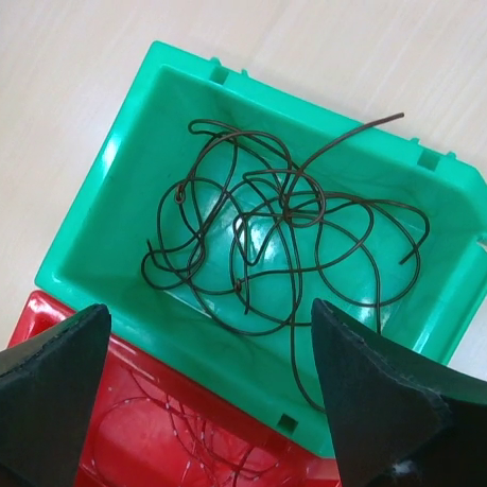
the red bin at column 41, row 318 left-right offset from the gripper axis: Left 7.5 cm
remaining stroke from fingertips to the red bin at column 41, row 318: 1.7 cm
